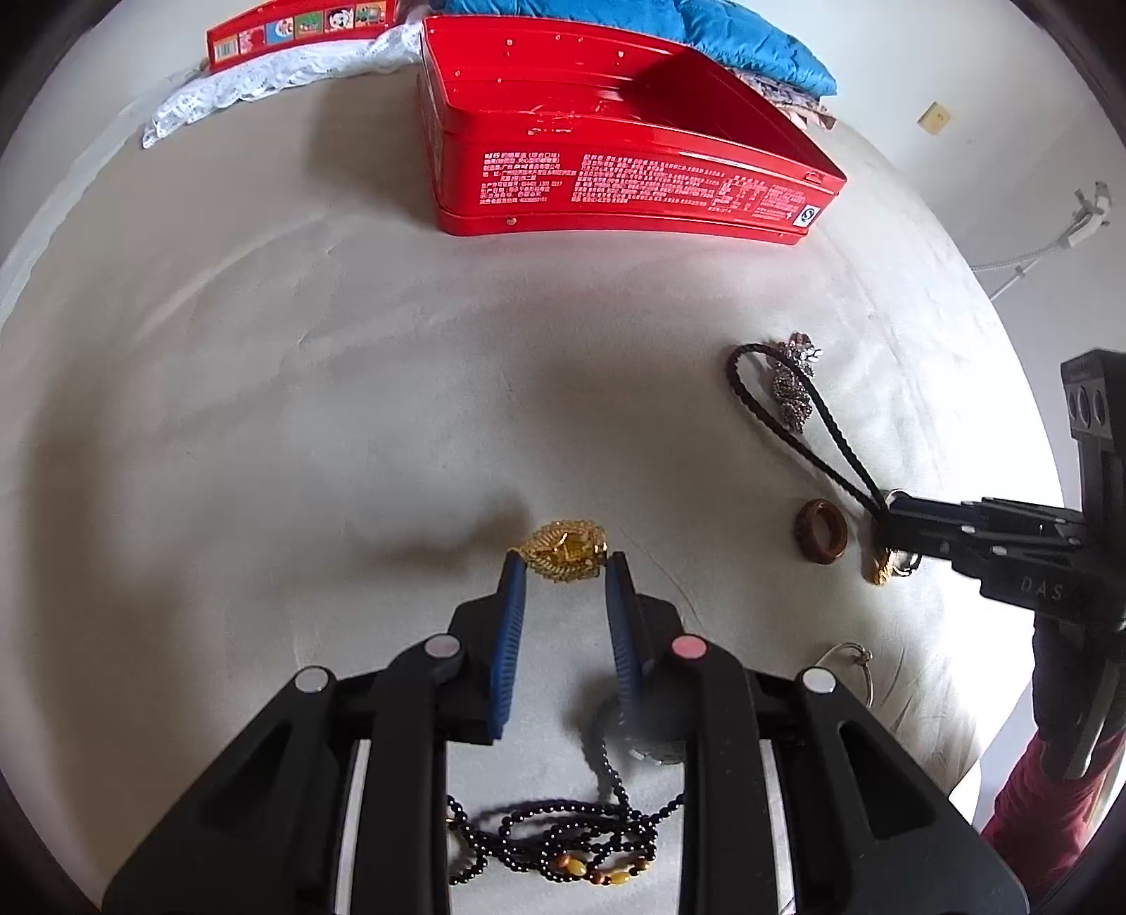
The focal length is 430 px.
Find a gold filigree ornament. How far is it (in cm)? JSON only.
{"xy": [567, 551], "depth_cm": 12.8}
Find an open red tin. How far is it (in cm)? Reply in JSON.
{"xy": [634, 190], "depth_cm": 17.9}
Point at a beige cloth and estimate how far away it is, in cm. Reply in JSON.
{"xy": [282, 422], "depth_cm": 13.4}
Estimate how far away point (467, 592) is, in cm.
13.1
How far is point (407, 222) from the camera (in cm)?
17.7
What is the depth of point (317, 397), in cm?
14.0
